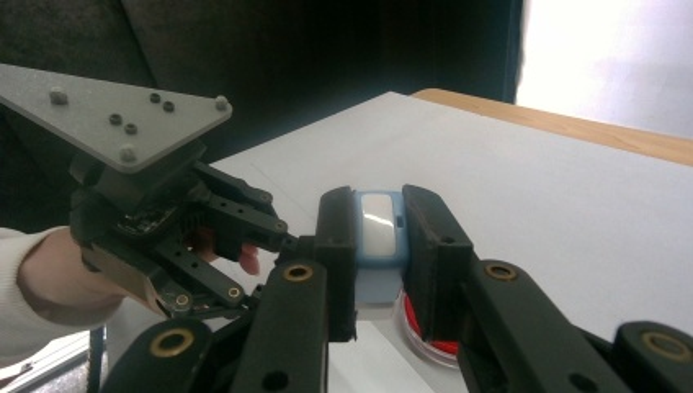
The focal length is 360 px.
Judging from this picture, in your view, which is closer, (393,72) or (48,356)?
(48,356)

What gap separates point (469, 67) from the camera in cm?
139.5

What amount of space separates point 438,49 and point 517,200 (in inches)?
51.01

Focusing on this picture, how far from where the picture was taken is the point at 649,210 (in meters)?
0.293

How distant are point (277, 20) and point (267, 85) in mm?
207

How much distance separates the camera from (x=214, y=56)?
1.089 m

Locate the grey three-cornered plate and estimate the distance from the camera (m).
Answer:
[113,115], 0.132 m

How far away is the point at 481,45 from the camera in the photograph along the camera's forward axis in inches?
51.97

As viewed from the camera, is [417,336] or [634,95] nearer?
[417,336]

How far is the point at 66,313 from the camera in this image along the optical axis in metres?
0.203

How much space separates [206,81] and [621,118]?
1566 millimetres

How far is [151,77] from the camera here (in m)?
1.031

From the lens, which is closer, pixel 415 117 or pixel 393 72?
pixel 415 117

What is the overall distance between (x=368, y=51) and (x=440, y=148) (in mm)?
1030

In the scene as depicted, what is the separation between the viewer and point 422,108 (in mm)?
550

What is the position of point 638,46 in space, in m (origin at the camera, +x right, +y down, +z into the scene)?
(1.048, -0.534, 1.264)

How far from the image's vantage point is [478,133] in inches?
17.98

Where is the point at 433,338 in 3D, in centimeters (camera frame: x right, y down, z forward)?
(1.9, 3.1, 7.7)
